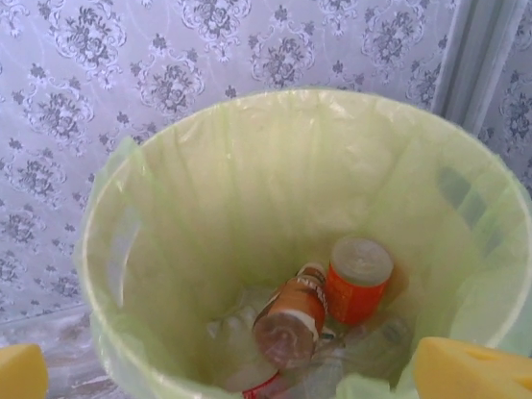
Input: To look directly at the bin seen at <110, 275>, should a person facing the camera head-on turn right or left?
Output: right
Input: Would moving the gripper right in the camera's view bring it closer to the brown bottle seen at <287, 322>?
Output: yes
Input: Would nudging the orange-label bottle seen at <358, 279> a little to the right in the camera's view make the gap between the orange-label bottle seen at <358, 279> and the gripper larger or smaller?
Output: larger
